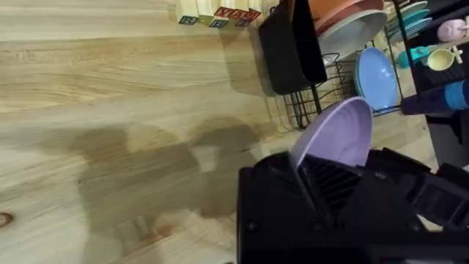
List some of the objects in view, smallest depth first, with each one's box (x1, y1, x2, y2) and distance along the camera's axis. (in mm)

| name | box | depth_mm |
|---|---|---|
| black dish rack | [259, 0, 404, 129] | 443 |
| black plastic utensil holder | [259, 0, 327, 95] | 443 |
| wooden letter block | [179, 15, 198, 25] | 468 |
| blue cup | [445, 80, 469, 110] | 468 |
| wooden letter block | [214, 7, 234, 18] | 471 |
| wooden letter block | [229, 10, 248, 20] | 488 |
| wooden letter block | [197, 15, 213, 26] | 489 |
| wooden letter block | [243, 9, 261, 21] | 502 |
| wooden letter block | [209, 19, 228, 29] | 502 |
| wooden letter block | [235, 19, 252, 27] | 530 |
| white plate | [319, 10, 388, 60] | 593 |
| blue bowl | [355, 47, 397, 111] | 725 |
| white plate | [389, 18, 432, 44] | 753 |

